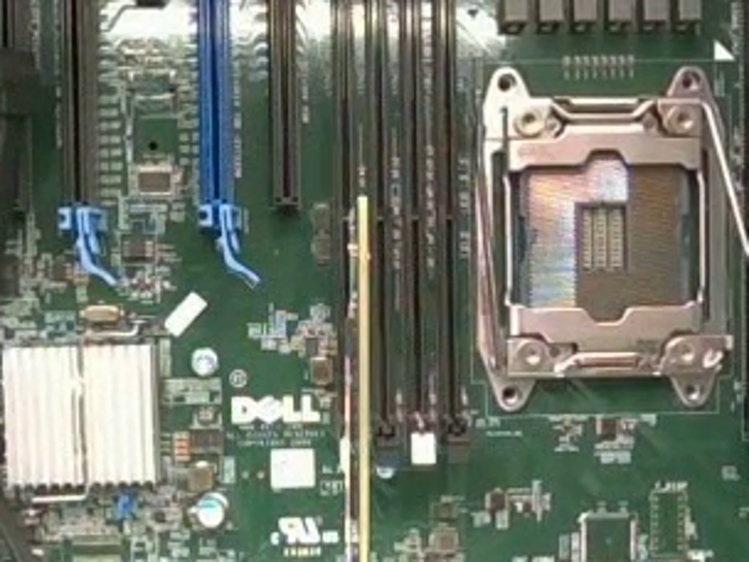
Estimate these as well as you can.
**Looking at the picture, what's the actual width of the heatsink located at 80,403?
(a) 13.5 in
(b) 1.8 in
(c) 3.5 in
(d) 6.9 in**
(b) 1.8 in

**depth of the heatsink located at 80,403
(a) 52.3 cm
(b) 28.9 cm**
(b) 28.9 cm

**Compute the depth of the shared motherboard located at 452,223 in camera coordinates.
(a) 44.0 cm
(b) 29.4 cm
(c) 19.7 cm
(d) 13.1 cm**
(b) 29.4 cm

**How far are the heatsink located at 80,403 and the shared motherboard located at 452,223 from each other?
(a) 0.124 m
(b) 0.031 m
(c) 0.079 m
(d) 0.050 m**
(a) 0.124 m

